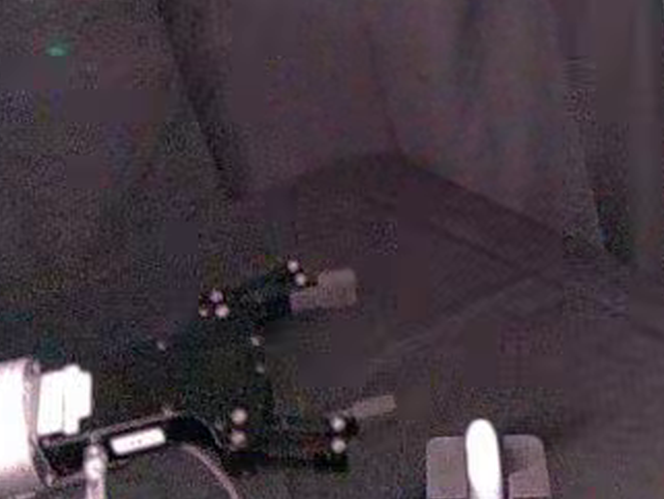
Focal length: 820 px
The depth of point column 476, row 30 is 82 centimetres.
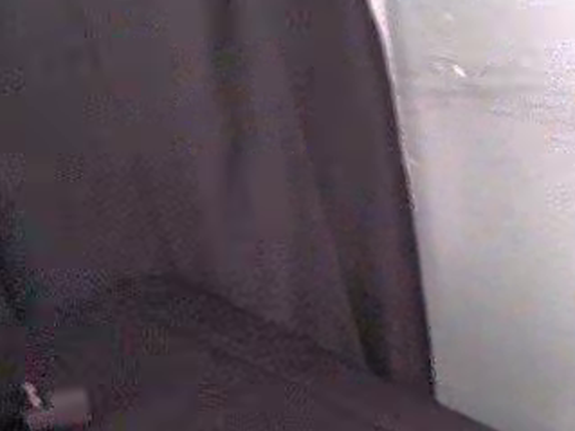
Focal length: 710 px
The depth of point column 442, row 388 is 98 centimetres.
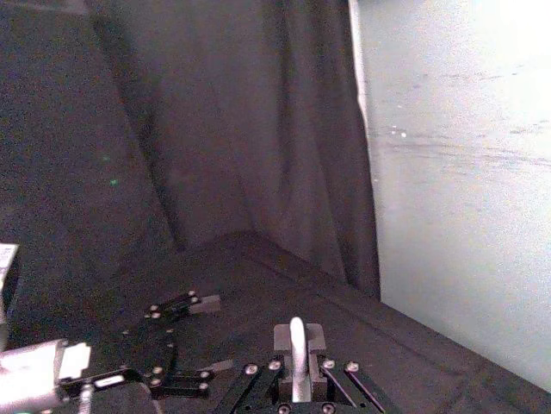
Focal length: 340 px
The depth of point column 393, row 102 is 71 centimetres.
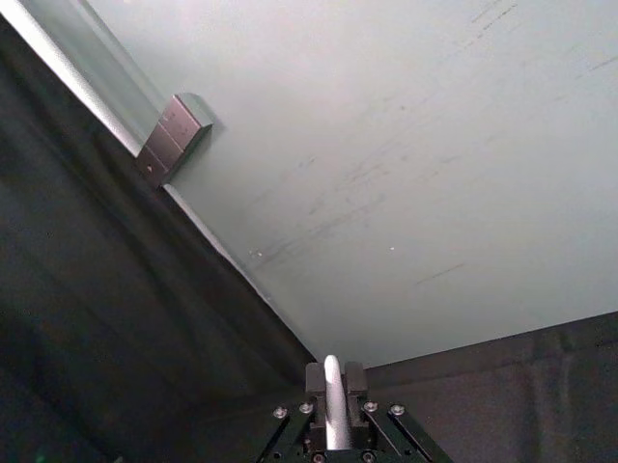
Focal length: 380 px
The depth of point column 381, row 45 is 59 centimetres.
